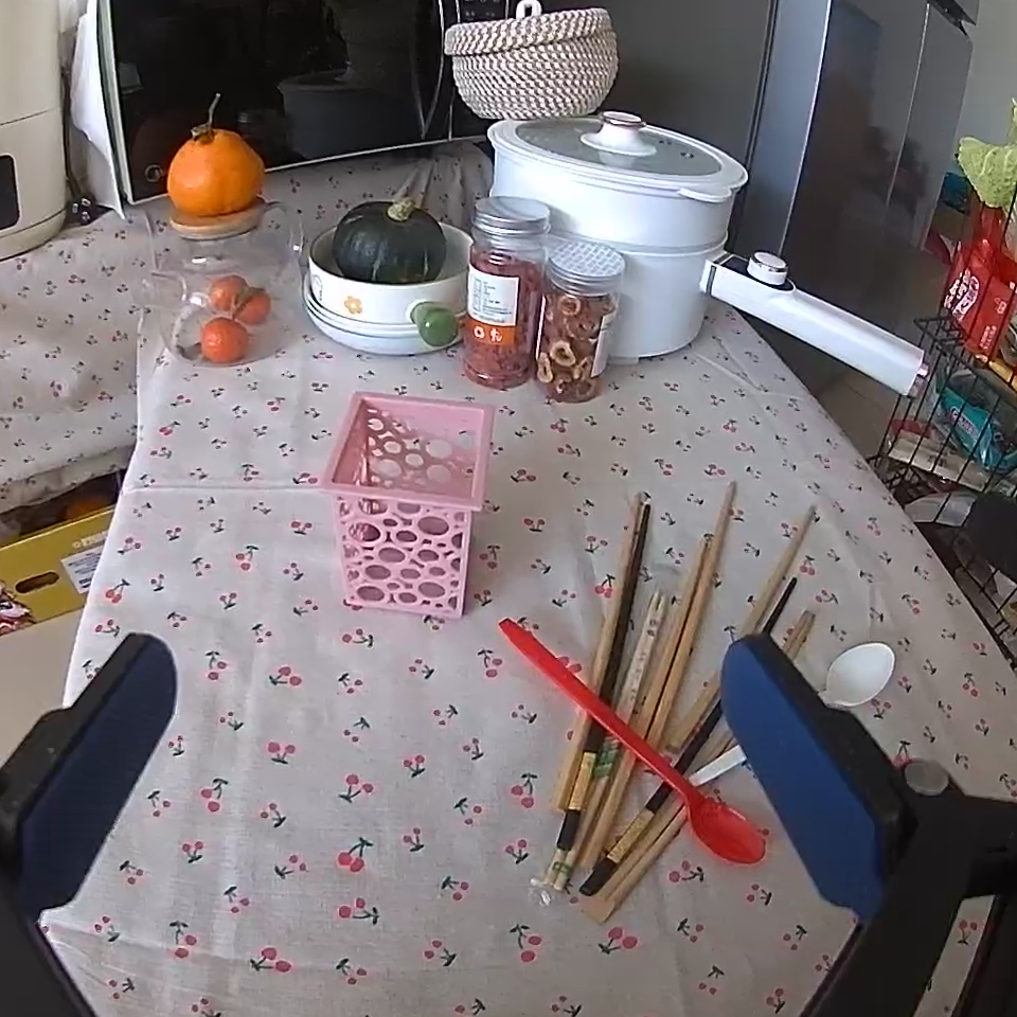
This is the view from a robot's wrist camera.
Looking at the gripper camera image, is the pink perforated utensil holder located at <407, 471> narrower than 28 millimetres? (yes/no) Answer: No
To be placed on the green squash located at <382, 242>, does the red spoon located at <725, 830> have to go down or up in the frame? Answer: Up
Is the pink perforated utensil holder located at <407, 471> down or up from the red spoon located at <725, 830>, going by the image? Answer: Up
